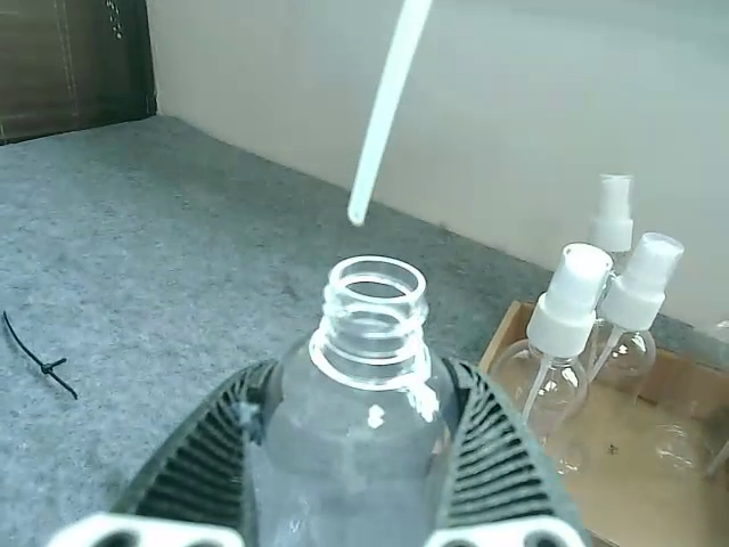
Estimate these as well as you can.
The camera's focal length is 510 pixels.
Of the point at (599, 366) and the point at (484, 245), the one nearer the lens is the point at (599, 366).
Of the point at (246, 299) and the point at (168, 87), the more remote from the camera is the point at (168, 87).
The camera is separated from the point at (437, 238) by 20.0 inches.
Relative to the camera, the point at (209, 242) sits at a depth of 17.9 inches.
The estimated depth of the point at (657, 356) from the camera is 12.9 inches.
The estimated distance from the point at (209, 242) to the point at (484, 245) is 10.3 inches.
Between the point at (246, 299) and the point at (437, 238), the distance is 8.1 inches.
